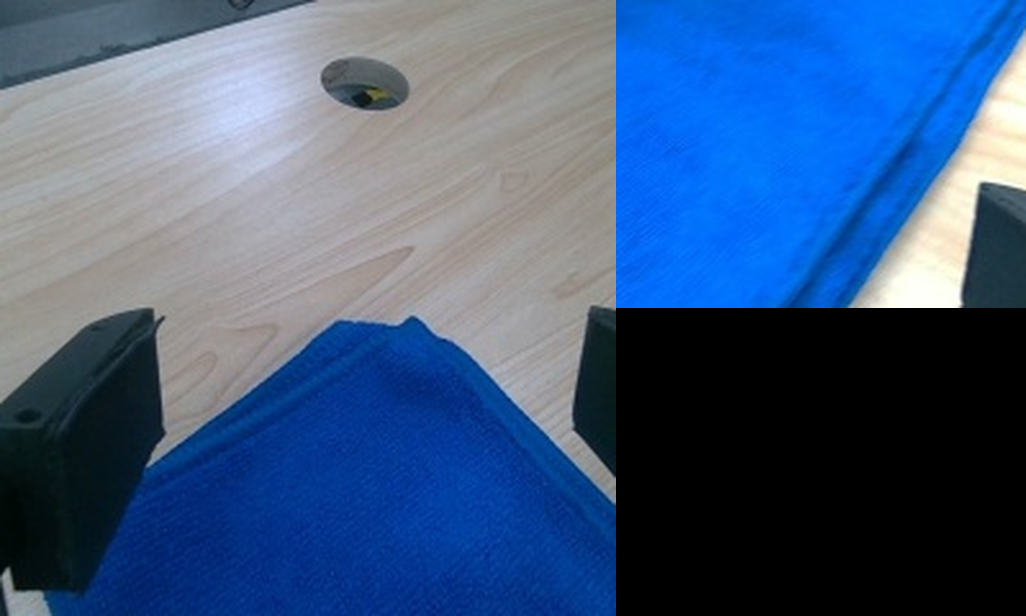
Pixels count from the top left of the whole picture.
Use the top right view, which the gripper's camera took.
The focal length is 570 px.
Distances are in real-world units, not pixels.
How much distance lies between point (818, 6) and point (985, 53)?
5.6cm

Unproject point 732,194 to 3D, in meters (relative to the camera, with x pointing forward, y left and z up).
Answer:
(0.153, 0.024, -0.011)

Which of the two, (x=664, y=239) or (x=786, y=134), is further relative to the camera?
(x=786, y=134)

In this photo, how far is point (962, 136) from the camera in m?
0.17

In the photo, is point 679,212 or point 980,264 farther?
point 679,212

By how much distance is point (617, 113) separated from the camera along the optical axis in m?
0.17

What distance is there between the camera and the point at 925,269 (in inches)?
5.93

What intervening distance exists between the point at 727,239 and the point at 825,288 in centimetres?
2.8

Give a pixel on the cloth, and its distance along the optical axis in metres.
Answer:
(679,163), 0.156 metres

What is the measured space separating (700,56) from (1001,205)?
0.391 feet

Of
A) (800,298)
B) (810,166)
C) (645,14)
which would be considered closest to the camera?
(800,298)

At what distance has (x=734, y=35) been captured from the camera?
191 millimetres

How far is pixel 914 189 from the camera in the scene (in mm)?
162

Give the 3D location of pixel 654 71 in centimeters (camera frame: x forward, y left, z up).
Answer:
(17.7, 5.4, 2.7)

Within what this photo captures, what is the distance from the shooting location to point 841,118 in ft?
0.57

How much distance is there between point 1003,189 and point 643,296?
0.283 feet

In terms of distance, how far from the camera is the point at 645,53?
183 mm

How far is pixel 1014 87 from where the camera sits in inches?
7.58
